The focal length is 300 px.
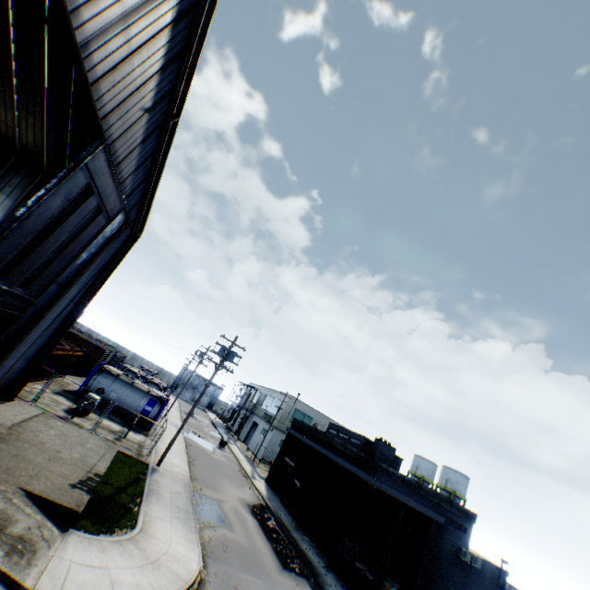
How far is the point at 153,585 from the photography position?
9.46m

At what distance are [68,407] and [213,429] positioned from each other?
105 ft

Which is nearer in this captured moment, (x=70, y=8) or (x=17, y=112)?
(x=70, y=8)

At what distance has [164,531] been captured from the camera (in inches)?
500

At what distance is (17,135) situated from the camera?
15.2 meters

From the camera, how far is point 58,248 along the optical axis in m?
11.4

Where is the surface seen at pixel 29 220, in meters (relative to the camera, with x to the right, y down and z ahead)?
(-7.93, -2.22, 8.83)

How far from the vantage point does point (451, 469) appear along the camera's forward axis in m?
47.4

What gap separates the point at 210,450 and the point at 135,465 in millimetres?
17122

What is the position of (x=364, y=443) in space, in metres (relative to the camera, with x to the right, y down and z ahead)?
(6.62, 14.17, 28.08)

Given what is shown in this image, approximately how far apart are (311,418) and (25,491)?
40.0 meters

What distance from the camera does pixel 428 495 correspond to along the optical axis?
67.1 ft

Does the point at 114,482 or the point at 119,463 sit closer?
the point at 114,482

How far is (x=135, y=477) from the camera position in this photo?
1625cm

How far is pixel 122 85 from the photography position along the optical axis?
29.8 ft

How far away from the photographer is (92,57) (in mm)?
7531

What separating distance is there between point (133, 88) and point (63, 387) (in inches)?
1006

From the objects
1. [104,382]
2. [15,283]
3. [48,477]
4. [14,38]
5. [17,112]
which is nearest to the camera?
[15,283]

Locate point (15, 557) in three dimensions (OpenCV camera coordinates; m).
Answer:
(-7.20, 6.75, 7.59)

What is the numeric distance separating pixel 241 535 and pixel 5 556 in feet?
41.3

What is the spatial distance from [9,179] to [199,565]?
20942 millimetres

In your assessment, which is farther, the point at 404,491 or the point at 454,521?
the point at 404,491

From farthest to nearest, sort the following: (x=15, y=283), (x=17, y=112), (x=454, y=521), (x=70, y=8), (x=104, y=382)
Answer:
(x=104, y=382)
(x=454, y=521)
(x=17, y=112)
(x=15, y=283)
(x=70, y=8)
